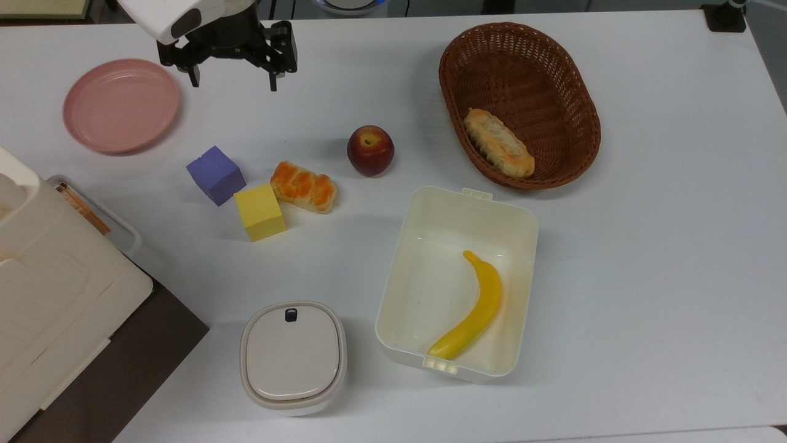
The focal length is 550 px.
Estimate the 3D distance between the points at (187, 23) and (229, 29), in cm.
5.5
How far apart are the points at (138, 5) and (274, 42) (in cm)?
16.1
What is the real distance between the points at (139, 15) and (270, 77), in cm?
19.9
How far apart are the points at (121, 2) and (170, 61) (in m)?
0.143
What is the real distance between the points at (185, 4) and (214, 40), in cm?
7.8
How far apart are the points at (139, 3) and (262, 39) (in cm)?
14.7
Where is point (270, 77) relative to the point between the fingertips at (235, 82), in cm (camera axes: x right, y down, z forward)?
5.0, 0.1, -2.4
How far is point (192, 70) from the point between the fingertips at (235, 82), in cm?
5.6
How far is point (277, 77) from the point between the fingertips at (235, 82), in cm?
6.0
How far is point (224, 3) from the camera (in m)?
0.501
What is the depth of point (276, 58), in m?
0.645
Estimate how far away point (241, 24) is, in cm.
54.7
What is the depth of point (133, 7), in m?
0.475
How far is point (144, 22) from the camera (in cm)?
47.5
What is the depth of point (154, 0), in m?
0.474
